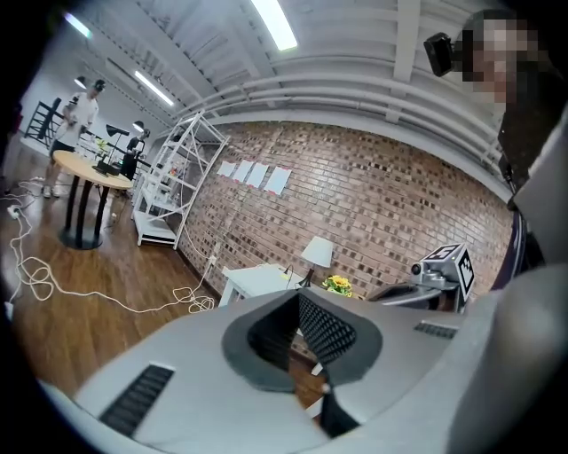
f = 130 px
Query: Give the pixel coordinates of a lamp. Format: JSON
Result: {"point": [319, 254]}
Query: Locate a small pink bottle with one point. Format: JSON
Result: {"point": null}
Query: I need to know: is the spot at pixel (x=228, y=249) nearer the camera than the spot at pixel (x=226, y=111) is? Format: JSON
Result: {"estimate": true}
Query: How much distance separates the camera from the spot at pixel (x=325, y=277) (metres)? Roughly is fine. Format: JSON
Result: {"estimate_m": 1.0}
